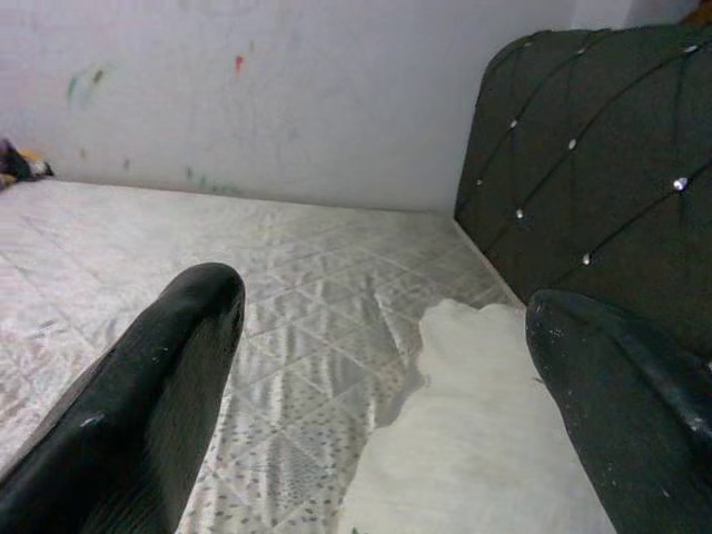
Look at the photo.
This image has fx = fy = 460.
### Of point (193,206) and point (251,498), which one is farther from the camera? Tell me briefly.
In this photo, of point (251,498) and point (193,206), the more distant one is point (193,206).

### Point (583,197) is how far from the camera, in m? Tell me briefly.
Measured from the camera, point (583,197) is 0.824 meters away.

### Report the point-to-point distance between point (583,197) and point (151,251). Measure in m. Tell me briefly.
The vector from point (583,197) to point (151,251) has a length of 0.894 meters.

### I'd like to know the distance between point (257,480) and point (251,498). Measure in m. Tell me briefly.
The real-world distance between point (257,480) and point (251,498) is approximately 0.025 meters.

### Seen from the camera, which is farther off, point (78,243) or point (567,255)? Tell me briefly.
Out of point (78,243) and point (567,255), the one further from the camera is point (78,243).

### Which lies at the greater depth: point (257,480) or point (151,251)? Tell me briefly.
Of point (257,480) and point (151,251), the one with the larger depth is point (151,251).

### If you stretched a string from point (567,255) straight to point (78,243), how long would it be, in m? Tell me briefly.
Going straight from point (567,255) to point (78,243) covers 1.031 meters.

